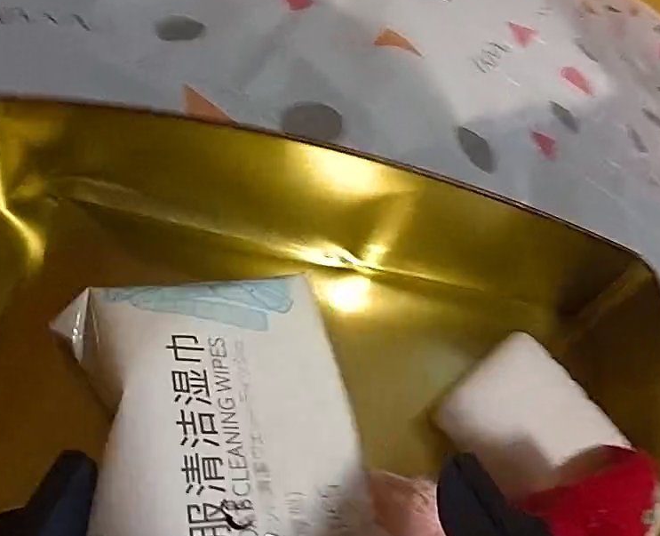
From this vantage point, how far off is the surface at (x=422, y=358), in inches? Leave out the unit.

8.1

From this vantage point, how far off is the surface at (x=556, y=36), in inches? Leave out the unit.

17.5

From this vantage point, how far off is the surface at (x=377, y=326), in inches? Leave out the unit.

8.1

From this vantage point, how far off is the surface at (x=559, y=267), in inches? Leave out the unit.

8.8

